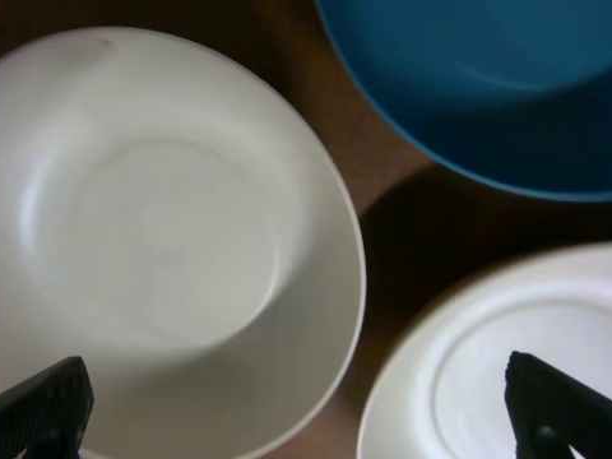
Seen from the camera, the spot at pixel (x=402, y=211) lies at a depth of 20.5 cm.
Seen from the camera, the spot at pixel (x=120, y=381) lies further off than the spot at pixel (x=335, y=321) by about 4.9 cm.
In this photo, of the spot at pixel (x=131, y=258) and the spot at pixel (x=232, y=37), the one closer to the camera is the spot at pixel (x=232, y=37).
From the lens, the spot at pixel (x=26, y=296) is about 22.3 cm away.
